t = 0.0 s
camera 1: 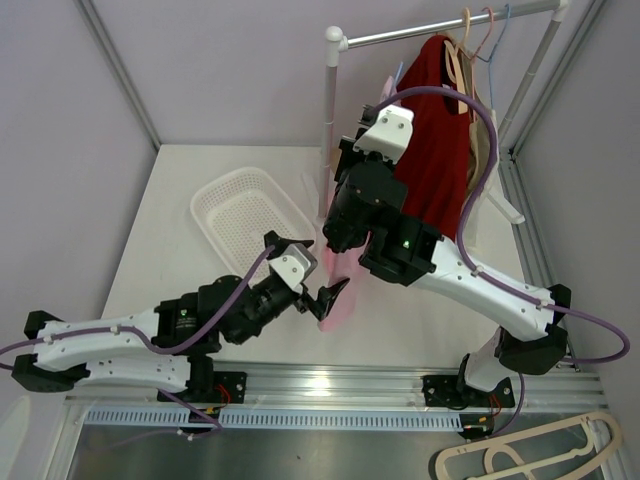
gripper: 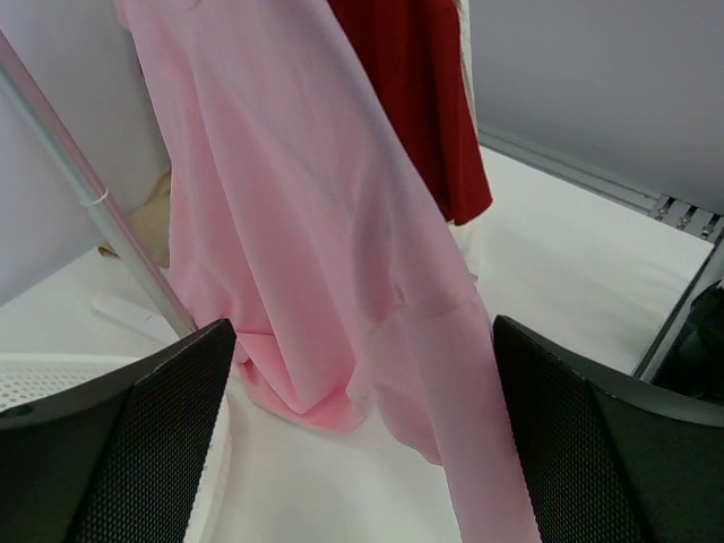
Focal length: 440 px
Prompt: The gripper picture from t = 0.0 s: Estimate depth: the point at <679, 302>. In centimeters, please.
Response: The point at <679, 302> appears at a camera distance of 52.2 centimetres.

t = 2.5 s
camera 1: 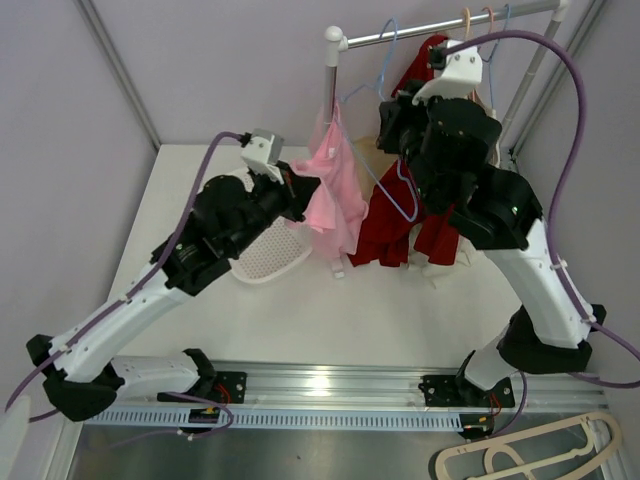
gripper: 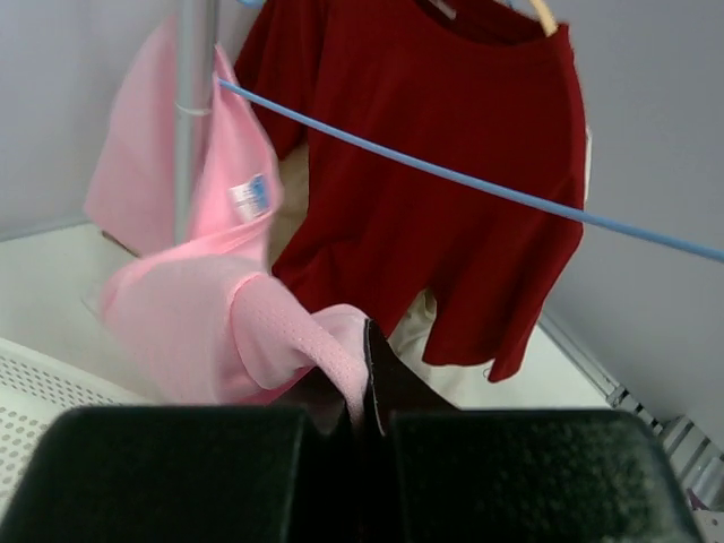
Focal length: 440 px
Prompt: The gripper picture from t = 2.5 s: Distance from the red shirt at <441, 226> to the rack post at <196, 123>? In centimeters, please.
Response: Straight-line distance, the rack post at <196, 123> to the red shirt at <441, 226>: 25.6 centimetres.

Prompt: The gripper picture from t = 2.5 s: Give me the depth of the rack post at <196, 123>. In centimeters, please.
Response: The scene depth at the rack post at <196, 123> is 25.7 centimetres.

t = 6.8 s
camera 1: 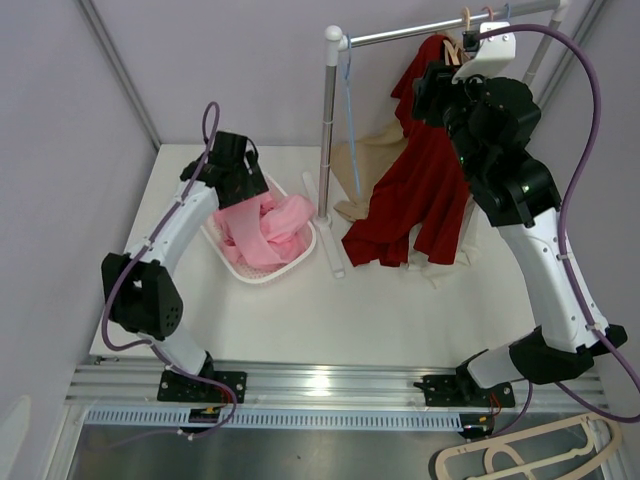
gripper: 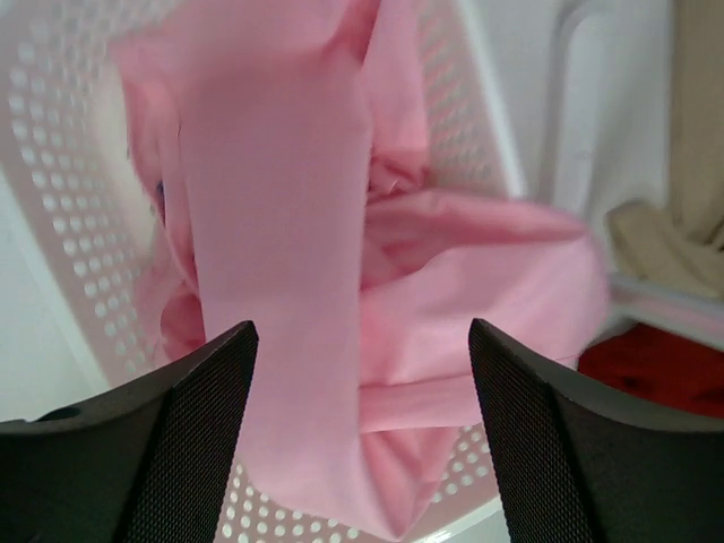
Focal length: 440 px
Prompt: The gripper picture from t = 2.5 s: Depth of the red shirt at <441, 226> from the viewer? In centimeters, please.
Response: Relative to the camera, the red shirt at <441, 226> sits at a depth of 44.0 centimetres.

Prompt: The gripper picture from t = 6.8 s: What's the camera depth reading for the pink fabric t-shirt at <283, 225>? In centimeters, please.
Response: From where the picture was taken, the pink fabric t-shirt at <283, 225> is about 23.4 centimetres away.

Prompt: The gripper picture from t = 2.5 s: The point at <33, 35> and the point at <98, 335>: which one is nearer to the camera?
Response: Measured from the camera, the closer of the point at <33, 35> and the point at <98, 335> is the point at <33, 35>.

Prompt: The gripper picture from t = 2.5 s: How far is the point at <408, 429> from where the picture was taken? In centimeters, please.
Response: The point at <408, 429> has a depth from the camera of 3.5 centimetres.

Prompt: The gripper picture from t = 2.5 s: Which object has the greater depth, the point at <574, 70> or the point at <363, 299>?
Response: Of the point at <574, 70> and the point at <363, 299>, the one sitting further away is the point at <363, 299>.

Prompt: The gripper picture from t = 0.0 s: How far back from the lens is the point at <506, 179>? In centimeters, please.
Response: The point at <506, 179> sits 68.4 centimetres from the camera.

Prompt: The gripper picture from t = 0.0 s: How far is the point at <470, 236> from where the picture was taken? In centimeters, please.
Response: In camera coordinates, the point at <470, 236> has a depth of 61.0 centimetres.

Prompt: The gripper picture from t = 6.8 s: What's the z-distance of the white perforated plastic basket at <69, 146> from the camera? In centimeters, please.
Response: The range from the camera to the white perforated plastic basket at <69, 146> is 23.6 centimetres.

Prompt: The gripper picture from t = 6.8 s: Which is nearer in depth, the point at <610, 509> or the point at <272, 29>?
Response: The point at <610, 509> and the point at <272, 29> differ in depth, and the closer of them is the point at <610, 509>.

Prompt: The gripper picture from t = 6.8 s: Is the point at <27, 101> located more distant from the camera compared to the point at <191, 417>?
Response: yep

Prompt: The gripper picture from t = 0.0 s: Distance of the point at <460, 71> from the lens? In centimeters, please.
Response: The z-distance from the camera to the point at <460, 71> is 35.8 centimetres.

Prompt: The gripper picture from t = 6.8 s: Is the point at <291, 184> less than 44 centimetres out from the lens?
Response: yep

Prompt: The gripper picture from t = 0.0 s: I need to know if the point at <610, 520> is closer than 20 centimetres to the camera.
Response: yep

